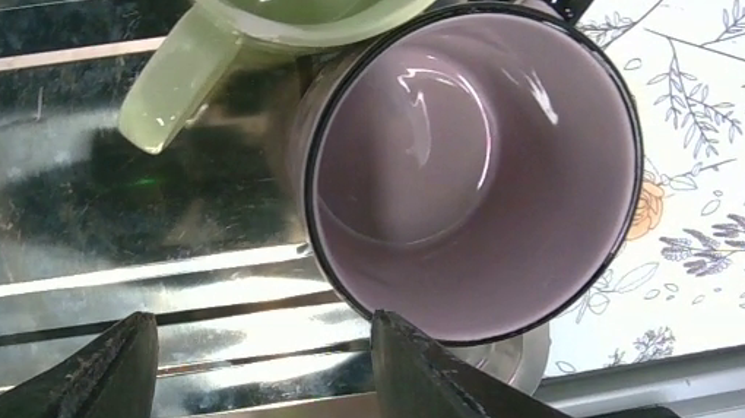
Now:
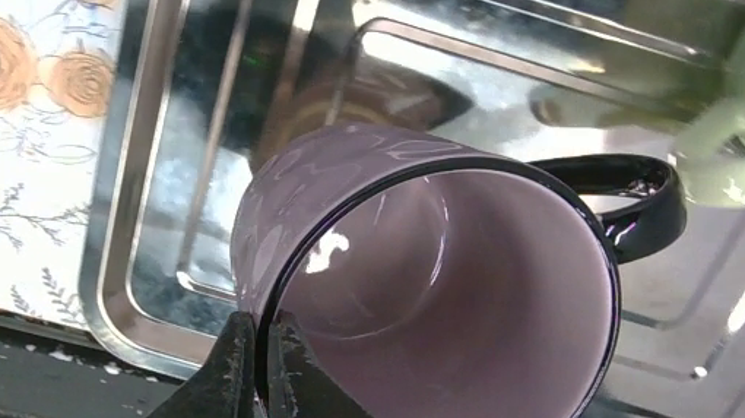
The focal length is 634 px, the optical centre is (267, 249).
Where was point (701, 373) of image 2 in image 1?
hidden
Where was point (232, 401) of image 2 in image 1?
on the gripper
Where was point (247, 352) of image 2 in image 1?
on the gripper
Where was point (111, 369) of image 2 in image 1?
out of view
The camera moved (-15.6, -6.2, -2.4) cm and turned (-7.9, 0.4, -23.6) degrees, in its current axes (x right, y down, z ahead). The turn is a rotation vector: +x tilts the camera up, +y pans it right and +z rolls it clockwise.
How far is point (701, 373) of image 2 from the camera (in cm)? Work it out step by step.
Match in image 1: hidden, so can't triangulate
Depth ≈ 28.5 cm
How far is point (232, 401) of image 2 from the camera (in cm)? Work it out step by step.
Match in image 1: it moves with the camera, so can't triangulate
Depth ≈ 9.0 cm
